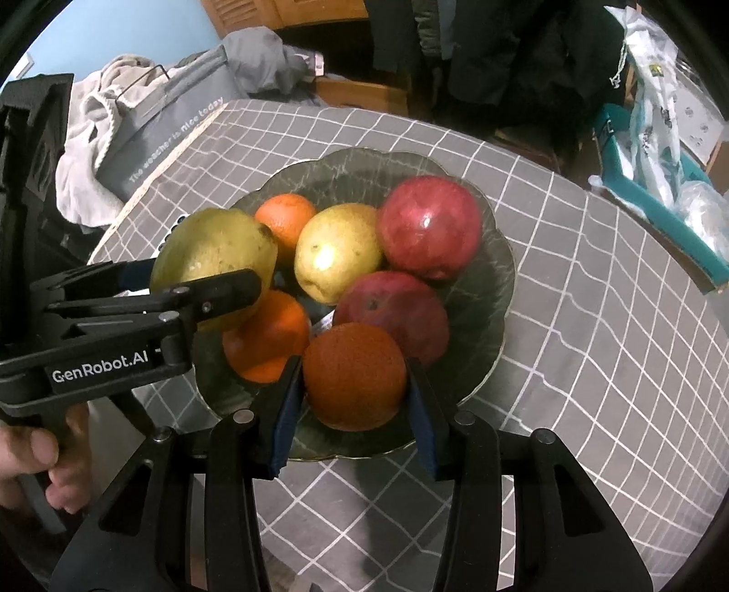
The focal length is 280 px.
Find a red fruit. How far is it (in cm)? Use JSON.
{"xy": [393, 301], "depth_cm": 14.6}
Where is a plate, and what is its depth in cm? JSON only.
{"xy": [477, 301], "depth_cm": 18.2}
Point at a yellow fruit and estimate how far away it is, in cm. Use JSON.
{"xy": [213, 241], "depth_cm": 12.8}
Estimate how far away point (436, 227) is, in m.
0.145
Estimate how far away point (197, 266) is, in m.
0.123
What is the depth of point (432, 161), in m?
0.200
